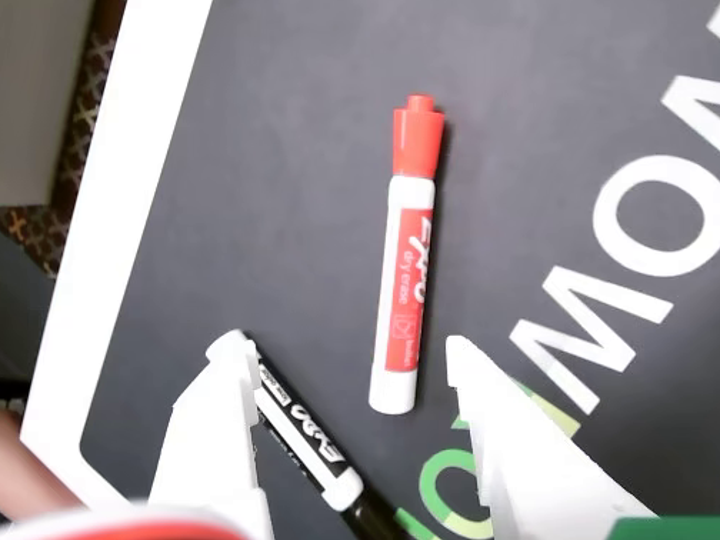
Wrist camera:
Q1. Estimate the physical length of the red marker at pixel (403, 273) from the picture. (in centimetres)
A1. Around 15.1 centimeters.

Q2. gripper aperture needed for the red marker at pixel (403, 273) (centimetres)?
A2. Around 2.1 centimeters.

Q3. How far back from the lens is the red marker at pixel (403, 273) (centimetres)?
A3. Around 16.4 centimeters.

